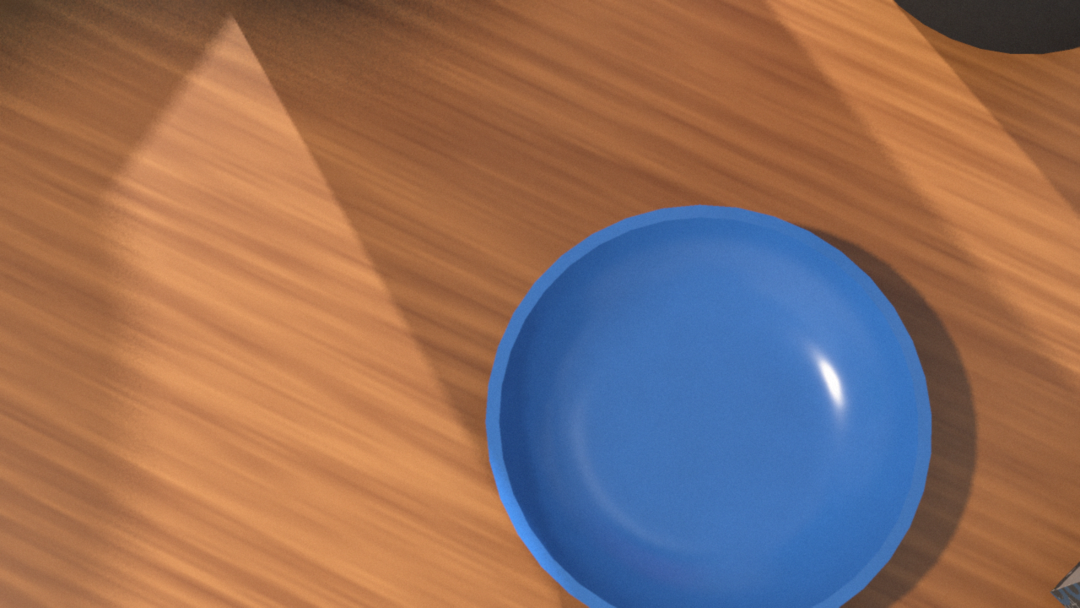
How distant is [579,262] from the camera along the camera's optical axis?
42.1 cm

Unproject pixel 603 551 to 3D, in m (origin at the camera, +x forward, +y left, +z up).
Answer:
(0.417, -0.014, -0.056)

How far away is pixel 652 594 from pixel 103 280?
148 millimetres

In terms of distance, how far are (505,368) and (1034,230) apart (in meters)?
0.14

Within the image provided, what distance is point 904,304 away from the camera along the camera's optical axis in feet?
1.45

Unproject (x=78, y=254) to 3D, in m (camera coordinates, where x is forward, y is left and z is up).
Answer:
(0.439, 0.109, 0.012)

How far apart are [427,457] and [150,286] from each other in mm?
77

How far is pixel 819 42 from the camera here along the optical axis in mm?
458

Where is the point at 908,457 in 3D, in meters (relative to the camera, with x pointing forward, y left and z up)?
(0.414, -0.082, -0.034)

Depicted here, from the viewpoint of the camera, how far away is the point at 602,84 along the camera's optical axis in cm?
45.3

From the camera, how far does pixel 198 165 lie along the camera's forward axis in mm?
445

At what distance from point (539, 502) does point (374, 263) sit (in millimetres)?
72

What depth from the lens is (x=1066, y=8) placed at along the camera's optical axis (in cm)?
43.2

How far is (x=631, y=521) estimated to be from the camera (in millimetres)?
422

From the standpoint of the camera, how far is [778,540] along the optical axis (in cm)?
42.2

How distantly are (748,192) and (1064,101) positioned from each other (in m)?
0.08

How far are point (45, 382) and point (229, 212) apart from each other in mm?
58

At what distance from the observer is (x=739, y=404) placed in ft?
1.41
